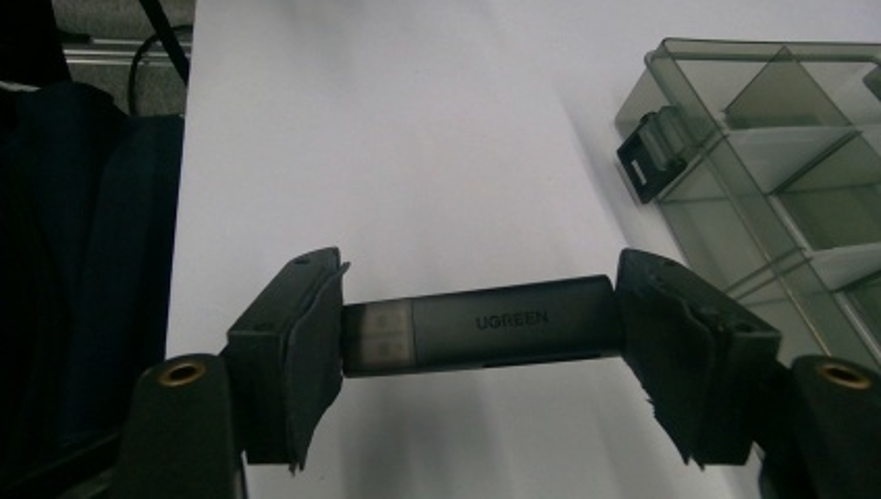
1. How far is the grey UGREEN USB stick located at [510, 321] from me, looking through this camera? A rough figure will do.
85 mm
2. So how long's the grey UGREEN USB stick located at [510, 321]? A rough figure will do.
52 mm
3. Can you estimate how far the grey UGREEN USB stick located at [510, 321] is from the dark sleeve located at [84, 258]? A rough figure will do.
208 mm
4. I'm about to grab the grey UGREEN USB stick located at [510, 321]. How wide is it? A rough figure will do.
14 mm
